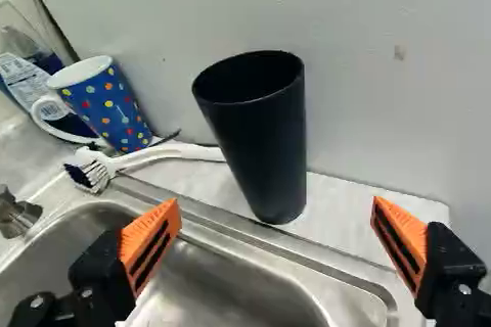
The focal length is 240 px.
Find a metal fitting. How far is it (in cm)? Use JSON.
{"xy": [8, 209], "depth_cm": 31.6}
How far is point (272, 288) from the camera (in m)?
0.251
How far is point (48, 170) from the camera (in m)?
0.418
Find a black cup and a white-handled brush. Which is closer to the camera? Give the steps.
Black cup: at (265, 140), depth ≈ 18.8 cm
White-handled brush: at (164, 152), depth ≈ 37.9 cm
Depths: 18.8 < 37.9
Answer: black cup
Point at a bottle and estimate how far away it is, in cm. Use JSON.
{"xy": [26, 83], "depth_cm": 34.0}
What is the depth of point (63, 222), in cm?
34.1
